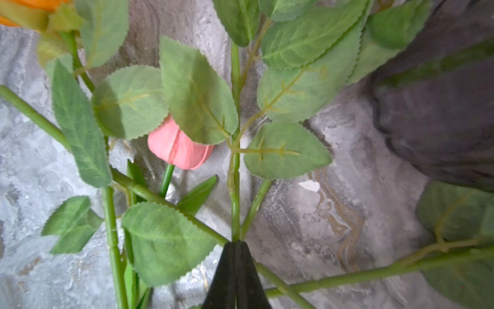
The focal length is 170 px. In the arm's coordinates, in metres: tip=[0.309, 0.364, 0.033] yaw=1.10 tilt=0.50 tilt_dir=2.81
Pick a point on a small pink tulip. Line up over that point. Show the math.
Small pink tulip: at (172, 146)
Spot straight below the gripper: (239, 239)
Error right in the image ≈ -0.033 m
Error up in the image ≈ 0.053 m
Image right, in the arm's axes = (cos(yaw), sin(yaw)) = (cos(1.10), sin(1.10)) = (0.454, 0.891)
Image up, in the arm's axes = (-sin(yaw), cos(yaw)) = (-0.891, 0.454)
Move = error right × image right + error up × image up = -0.033 × (0.454, 0.891) + 0.053 × (-0.891, 0.454) = (-0.062, -0.005) m
Target = tip + move = (0.309, 0.364) + (-0.062, -0.005) = (0.247, 0.359) m
Length of the move = √((-0.062)² + (-0.005)²) = 0.062 m
Lined up already (within 0.02 m)? 0.062 ≥ 0.02, so no
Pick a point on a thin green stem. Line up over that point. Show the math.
Thin green stem: at (168, 172)
Spot straight below the gripper: (239, 239)
Error right in the image ≈ -0.042 m
Error up in the image ≈ 0.039 m
Image right, in the arm's axes = (cos(yaw), sin(yaw)) = (cos(1.10), sin(1.10)) = (0.454, 0.891)
Image up, in the arm's axes = (-sin(yaw), cos(yaw)) = (-0.891, 0.454)
Move = error right × image right + error up × image up = -0.042 × (0.454, 0.891) + 0.039 × (-0.891, 0.454) = (-0.054, -0.020) m
Target = tip + move = (0.309, 0.364) + (-0.054, -0.020) = (0.255, 0.344) m
Length of the move = √((-0.054)² + (-0.020)²) = 0.058 m
Lined up already (within 0.02 m)? 0.058 ≥ 0.02, so no
